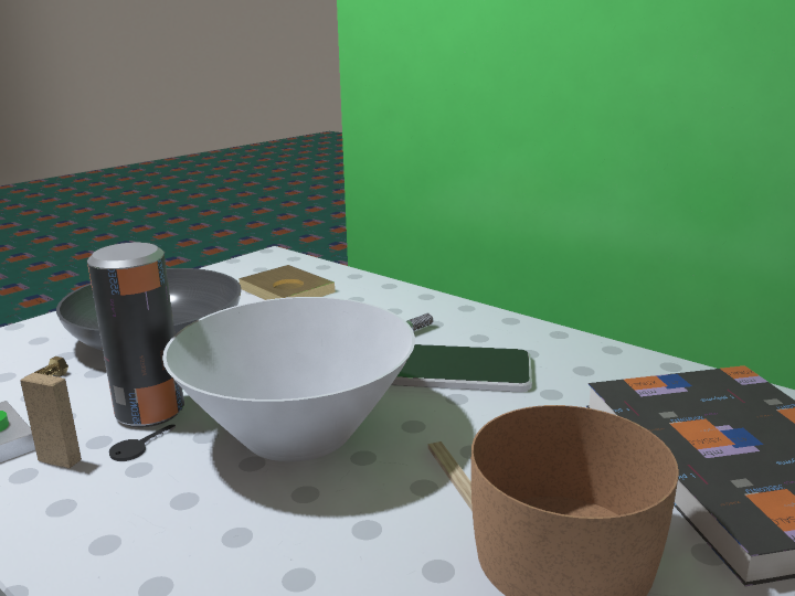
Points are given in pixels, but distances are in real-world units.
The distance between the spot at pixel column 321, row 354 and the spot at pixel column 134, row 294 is 154 mm.
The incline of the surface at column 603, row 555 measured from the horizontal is 88 deg.
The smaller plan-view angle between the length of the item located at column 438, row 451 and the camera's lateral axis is 71 deg.
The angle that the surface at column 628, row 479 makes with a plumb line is 4 deg.
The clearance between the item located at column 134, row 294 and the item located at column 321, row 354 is 11 mm.
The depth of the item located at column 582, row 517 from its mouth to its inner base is 63 mm.
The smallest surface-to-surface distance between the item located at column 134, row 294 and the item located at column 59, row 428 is 45 mm.
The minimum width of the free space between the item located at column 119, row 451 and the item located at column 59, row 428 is 18 mm.
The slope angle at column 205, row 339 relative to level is 60 deg.
